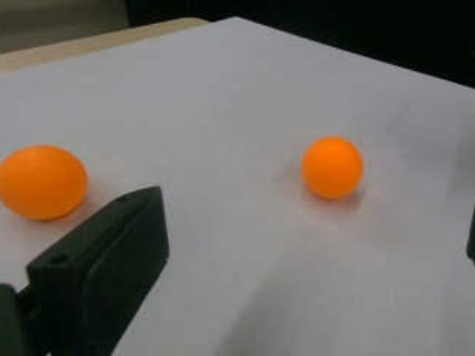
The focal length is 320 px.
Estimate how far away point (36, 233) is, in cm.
17.1
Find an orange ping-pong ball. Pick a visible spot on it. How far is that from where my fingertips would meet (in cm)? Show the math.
Where the fingertips would meet: at (312, 199), depth ≈ 11.4 cm
Orange ping-pong ball: at (40, 177), depth ≈ 16.0 cm
Forward = object depth - fingertip depth = 16.0 - 11.4 = 4.6 cm
Right of the fingertips ≈ -13.2 cm
Down from the fingertips ≈ -0.8 cm
Total distance = √(forward² + right² + down²) = √(4.6² + (-13.2)² + (-0.8)²) = 14.0 cm
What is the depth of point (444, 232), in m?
0.211
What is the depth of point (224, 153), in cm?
24.4
